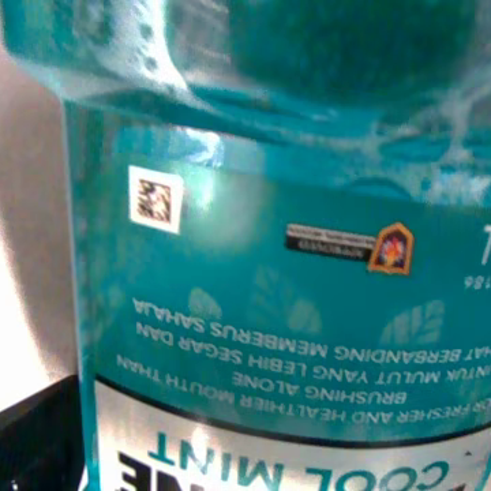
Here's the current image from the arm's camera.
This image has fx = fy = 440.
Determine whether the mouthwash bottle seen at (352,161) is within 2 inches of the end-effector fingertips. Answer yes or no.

No

